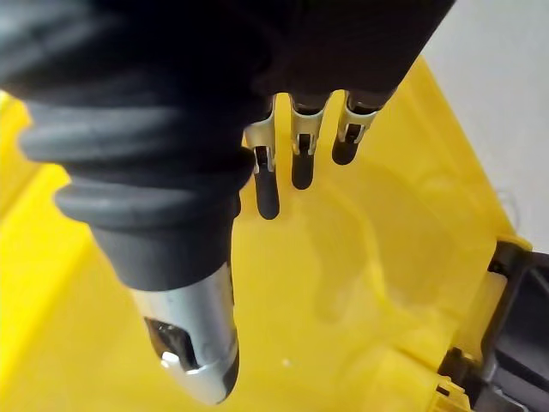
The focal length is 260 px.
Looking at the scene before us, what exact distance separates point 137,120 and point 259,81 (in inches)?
1.06

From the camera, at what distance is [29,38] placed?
36 mm

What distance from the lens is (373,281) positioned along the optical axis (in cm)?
22.1

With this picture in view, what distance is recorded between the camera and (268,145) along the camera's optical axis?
0.13 m

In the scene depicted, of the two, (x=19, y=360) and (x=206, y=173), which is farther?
(x=19, y=360)

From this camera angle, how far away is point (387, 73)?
2.86 inches

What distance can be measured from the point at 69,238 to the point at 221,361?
9.2 centimetres

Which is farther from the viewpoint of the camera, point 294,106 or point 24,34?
point 294,106

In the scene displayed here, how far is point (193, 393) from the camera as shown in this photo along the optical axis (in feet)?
0.23

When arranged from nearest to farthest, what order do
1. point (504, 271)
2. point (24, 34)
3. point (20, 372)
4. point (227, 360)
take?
point (24, 34) → point (227, 360) → point (20, 372) → point (504, 271)

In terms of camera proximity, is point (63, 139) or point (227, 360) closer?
point (63, 139)

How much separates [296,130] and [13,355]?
166 millimetres

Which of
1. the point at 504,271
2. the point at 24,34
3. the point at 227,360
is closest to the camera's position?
the point at 24,34

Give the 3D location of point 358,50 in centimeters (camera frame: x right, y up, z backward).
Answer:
(2.2, 4.0, -6.1)

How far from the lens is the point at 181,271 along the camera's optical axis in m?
0.05

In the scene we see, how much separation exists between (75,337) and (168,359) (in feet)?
0.32

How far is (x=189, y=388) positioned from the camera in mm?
68

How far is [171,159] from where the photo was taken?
0.150ft

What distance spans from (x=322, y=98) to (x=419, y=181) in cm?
15.5

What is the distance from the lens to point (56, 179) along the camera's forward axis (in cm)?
11.2

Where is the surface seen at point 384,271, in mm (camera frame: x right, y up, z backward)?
(102, -47, -224)

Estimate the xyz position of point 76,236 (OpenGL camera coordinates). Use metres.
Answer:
(-0.083, -0.008, -0.113)

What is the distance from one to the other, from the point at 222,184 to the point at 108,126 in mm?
21
